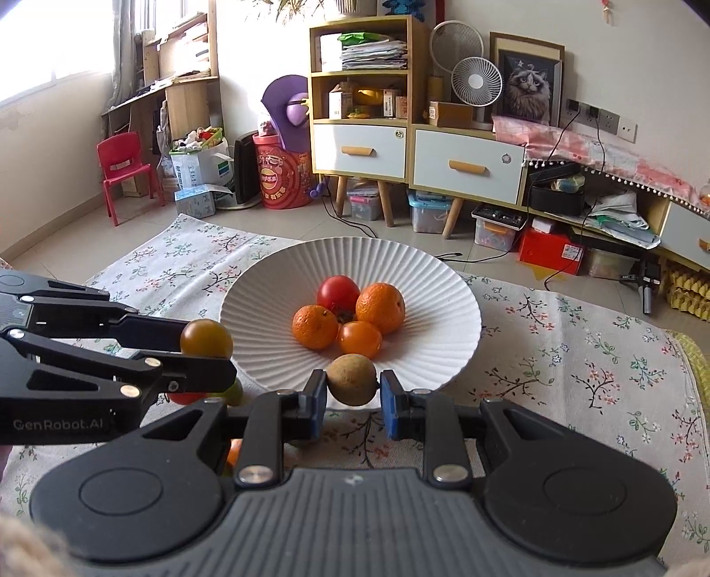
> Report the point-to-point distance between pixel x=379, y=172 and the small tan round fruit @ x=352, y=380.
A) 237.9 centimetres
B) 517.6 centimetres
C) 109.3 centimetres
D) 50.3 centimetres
C
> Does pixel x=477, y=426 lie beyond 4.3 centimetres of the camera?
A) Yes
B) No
A
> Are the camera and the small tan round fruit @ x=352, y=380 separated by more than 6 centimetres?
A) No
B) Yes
B
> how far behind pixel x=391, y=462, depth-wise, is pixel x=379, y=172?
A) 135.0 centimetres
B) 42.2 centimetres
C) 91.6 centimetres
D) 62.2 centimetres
C
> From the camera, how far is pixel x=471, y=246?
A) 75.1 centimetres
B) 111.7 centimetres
B
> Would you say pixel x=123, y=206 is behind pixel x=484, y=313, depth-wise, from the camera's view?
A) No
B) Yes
B
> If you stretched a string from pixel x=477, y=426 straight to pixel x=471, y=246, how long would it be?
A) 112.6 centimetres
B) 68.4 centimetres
A
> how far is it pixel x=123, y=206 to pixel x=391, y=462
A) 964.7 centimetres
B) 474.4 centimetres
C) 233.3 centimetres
C
